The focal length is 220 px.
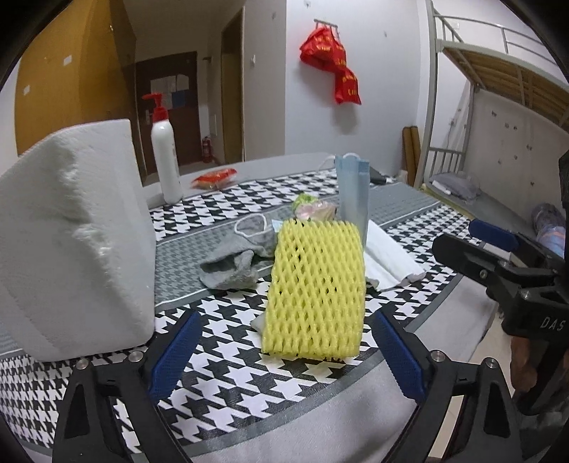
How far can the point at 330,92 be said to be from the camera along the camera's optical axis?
1.23 meters

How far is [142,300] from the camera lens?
140 mm

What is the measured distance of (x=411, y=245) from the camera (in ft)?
0.82

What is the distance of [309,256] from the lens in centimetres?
16.9

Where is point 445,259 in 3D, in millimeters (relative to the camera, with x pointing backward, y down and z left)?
(-104, 7, -94)

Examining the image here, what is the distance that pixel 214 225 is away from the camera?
28.5 cm

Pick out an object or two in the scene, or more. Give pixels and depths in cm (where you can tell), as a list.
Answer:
- grey sock (235, 264)
- white foam block (71, 235)
- red packet (213, 176): 38.3 cm
- bunk bed (498, 89)
- upright blue face mask (352, 192): 19.1 cm
- yellow foam net (317, 289)

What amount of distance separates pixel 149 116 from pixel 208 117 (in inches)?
41.05

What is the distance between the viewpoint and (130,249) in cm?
14.1

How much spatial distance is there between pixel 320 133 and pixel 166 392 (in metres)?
1.62

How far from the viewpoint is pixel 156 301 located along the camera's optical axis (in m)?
0.18

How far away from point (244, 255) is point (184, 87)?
3907 millimetres

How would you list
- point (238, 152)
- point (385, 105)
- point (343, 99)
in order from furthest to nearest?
1. point (238, 152)
2. point (385, 105)
3. point (343, 99)

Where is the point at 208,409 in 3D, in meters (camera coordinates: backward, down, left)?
(-0.108, 0.105, 0.051)

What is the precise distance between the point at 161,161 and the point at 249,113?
1722 mm

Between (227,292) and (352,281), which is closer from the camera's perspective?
(352,281)

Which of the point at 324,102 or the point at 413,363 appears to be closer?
the point at 413,363

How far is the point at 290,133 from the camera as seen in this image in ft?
4.27
